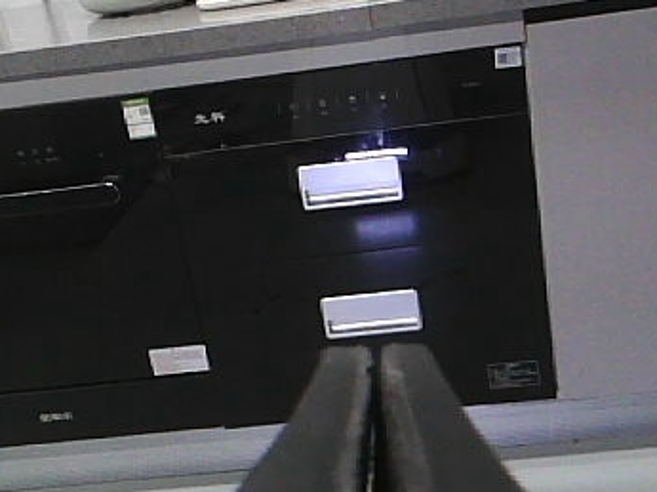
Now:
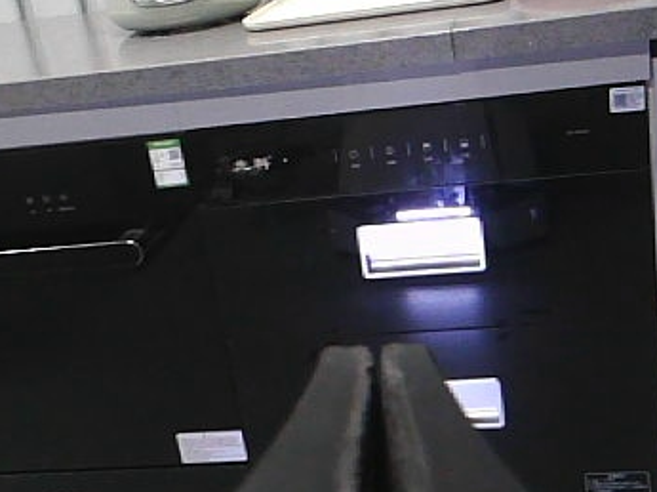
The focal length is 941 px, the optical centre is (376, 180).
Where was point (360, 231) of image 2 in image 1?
[300, 171]
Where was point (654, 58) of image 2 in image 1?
[527, 24]
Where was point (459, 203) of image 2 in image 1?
[380, 145]
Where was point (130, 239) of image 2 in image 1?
[109, 182]
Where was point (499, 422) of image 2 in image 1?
[417, 326]
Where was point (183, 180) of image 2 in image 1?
[152, 132]
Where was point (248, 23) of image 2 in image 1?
[201, 5]
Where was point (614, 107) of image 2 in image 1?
[498, 64]
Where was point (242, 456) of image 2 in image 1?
[206, 366]
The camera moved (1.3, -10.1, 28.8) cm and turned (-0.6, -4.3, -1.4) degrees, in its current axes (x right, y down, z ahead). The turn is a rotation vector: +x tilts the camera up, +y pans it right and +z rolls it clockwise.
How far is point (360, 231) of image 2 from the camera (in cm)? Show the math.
Same point in image 1: (300, 171)
Lens distortion: small
Without the rotation = (300, 171) rotated by (0.6, 4.3, 1.4) degrees = (371, 160)
Shift in y = 160 - 231 = -71 px
Pixels from centre = 160 - 180 = -20 px
Depth = (focal length × move down - pixels from centre × move ahead) / shift = (941 × (-10.1) - (-20) × 28.8) / (-71) = (-9504.1 - (-576)) / (-71) = -8928.1 / (-71) = 125.7 cm
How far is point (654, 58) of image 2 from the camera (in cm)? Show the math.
Same point in image 1: (527, 24)
Lens distortion: small
Without the rotation = (527, 24) rotated by (0.6, 4.3, 1.4) degrees = (605, 16)
Shift in x = 605 - 654 = -49 px
Pixels from centre = 605 - 376 = 229 px
Depth = (focal length × move right - pixels from centre × move ahead) / shift = (941 × 1.3 - 229 × 28.8) / (-49) = (1223.3 - 6595.2) / (-49) = -5371.9 / (-49) = 109.6 cm
